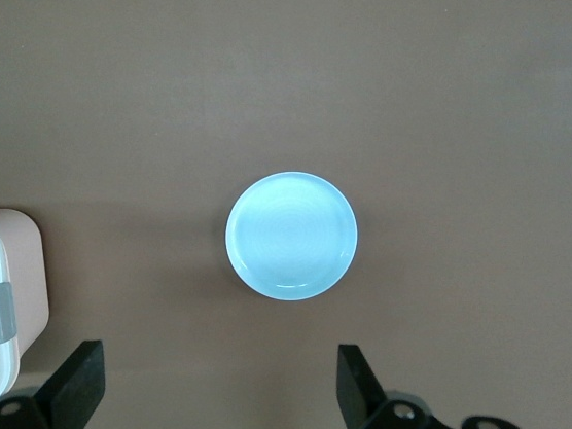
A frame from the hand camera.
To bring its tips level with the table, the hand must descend 16.1 inches.
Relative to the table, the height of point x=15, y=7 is 0.0 inches.
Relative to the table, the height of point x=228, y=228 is 0.6 inches.
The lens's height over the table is 22.2 inches.
